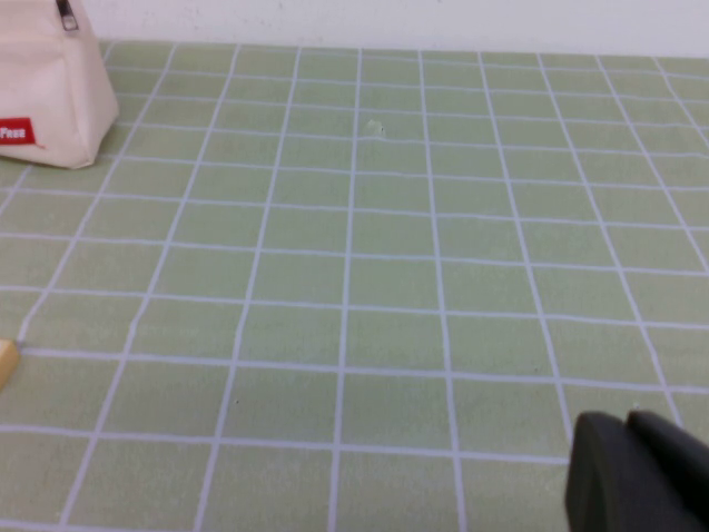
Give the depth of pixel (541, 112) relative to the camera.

About 0.49 metres.

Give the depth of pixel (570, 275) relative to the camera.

About 0.36 metres.

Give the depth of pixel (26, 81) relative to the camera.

About 0.38 metres.

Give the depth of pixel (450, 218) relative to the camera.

About 0.40 metres.

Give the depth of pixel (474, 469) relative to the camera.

About 0.27 metres.

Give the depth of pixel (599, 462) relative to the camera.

About 0.10 metres.

